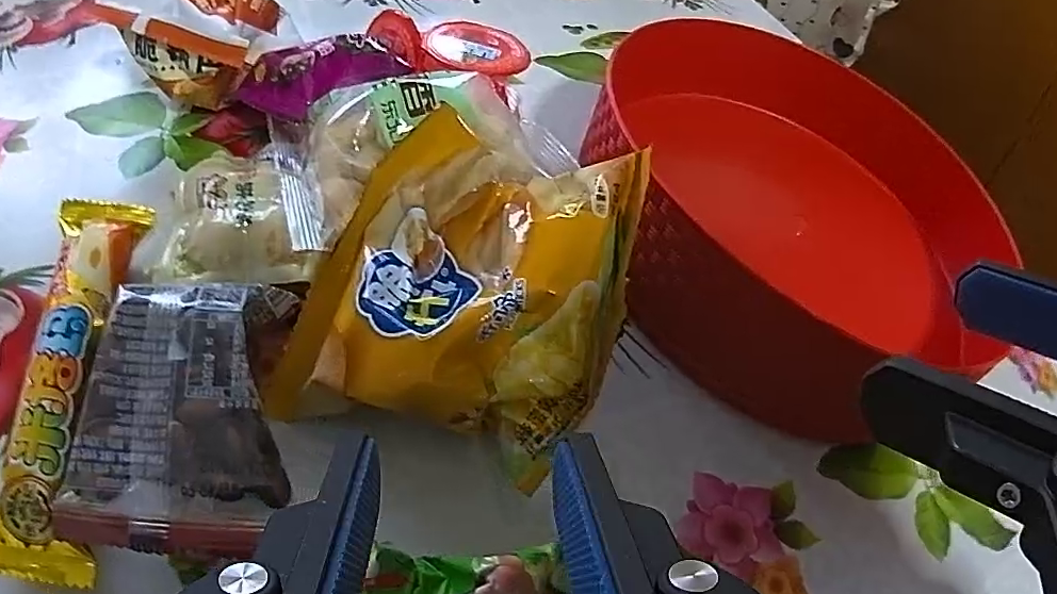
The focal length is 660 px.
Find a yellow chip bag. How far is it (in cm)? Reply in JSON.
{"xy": [467, 300], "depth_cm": 15.4}
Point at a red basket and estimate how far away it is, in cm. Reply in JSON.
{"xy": [811, 224], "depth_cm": 25.3}
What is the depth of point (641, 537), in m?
0.086
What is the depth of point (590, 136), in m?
0.225
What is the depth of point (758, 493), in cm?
17.5
